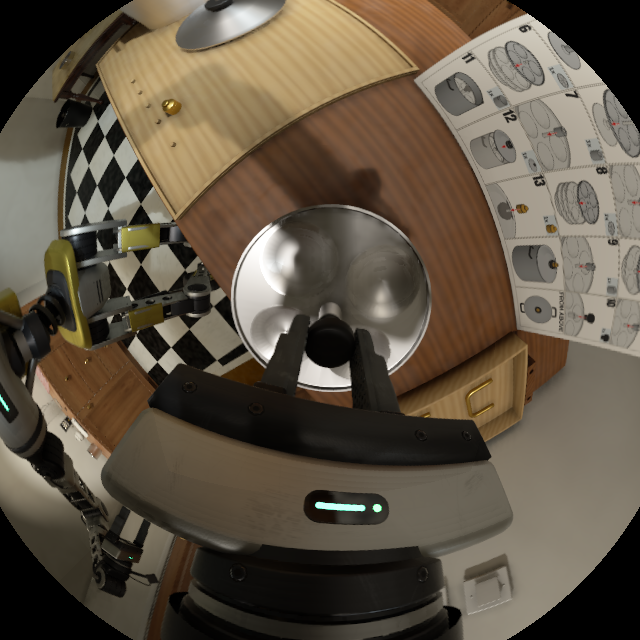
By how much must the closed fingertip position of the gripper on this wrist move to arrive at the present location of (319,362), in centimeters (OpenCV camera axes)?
(-0.7, 1.7, -1.3)

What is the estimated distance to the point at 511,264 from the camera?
0.236m

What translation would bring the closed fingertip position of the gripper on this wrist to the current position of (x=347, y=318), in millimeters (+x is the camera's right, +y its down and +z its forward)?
(16, -11, 33)

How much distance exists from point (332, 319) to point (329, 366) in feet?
0.099

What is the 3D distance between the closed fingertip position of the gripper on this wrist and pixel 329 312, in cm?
1.8

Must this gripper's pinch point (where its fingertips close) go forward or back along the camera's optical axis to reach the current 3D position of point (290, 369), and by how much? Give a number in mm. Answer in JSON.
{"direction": "back", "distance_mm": 59}

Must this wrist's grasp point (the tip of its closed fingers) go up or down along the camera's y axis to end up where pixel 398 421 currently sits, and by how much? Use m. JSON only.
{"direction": "down", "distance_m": 0.022}

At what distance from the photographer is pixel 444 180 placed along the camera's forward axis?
0.698 feet

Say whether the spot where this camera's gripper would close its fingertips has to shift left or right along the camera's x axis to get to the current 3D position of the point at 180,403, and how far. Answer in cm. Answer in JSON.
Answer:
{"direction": "left", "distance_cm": 4.4}

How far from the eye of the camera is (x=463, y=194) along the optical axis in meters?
0.217

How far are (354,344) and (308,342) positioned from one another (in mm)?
28

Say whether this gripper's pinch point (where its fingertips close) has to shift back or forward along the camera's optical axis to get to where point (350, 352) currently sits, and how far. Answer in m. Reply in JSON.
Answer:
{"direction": "back", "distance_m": 0.018}

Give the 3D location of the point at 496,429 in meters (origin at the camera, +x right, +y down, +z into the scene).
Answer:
(0.411, 0.255, 0.361)

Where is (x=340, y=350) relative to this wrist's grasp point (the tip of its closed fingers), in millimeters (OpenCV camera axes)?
(6, 9, -18)

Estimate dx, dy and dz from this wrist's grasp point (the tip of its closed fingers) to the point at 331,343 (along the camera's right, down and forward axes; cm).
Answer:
(0.0, 0.4, -2.0)

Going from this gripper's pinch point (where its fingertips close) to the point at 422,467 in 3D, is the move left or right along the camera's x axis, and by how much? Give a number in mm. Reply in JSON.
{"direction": "right", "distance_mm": 21}

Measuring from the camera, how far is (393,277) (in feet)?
0.584

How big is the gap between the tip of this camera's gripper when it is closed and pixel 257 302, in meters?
0.072

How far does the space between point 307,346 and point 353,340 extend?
2.8 centimetres

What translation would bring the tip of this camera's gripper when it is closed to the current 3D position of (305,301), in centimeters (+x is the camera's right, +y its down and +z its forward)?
(-1.9, -2.5, 2.9)
